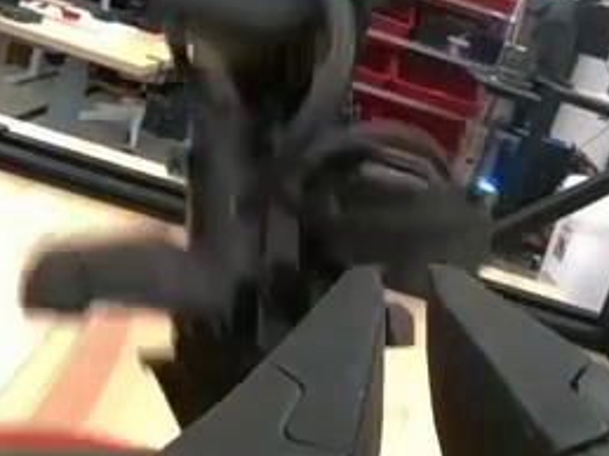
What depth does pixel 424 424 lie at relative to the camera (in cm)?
55.8

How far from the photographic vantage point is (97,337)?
0.54m

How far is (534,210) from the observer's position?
0.78 metres

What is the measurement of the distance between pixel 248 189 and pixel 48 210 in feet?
1.66

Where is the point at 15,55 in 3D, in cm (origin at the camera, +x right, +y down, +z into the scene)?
(-130.8, -78.7, 346.3)

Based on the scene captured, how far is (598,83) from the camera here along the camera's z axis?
3.92 metres

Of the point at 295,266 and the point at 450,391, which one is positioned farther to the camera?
the point at 295,266

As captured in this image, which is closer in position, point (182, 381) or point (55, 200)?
point (182, 381)

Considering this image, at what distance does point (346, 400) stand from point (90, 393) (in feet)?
1.42

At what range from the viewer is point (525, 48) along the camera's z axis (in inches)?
167.67

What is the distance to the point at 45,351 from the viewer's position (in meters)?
0.50

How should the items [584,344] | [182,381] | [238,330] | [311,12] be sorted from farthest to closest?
[584,344]
[182,381]
[238,330]
[311,12]

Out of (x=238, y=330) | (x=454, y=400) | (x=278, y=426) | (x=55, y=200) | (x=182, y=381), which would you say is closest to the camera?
(x=278, y=426)

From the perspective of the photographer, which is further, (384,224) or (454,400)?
(384,224)

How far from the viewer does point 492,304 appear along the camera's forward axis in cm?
9.1

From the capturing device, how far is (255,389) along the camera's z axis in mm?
71

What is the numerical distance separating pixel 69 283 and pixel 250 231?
66 millimetres

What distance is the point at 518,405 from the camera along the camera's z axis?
0.07 meters

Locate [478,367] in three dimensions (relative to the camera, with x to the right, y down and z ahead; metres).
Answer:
(0.018, 0.015, 0.080)

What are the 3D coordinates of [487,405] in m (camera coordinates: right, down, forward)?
(0.019, 0.018, 0.078)

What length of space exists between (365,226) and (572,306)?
0.67 metres

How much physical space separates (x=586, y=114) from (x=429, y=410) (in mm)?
3420

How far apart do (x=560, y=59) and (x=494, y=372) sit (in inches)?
169.22
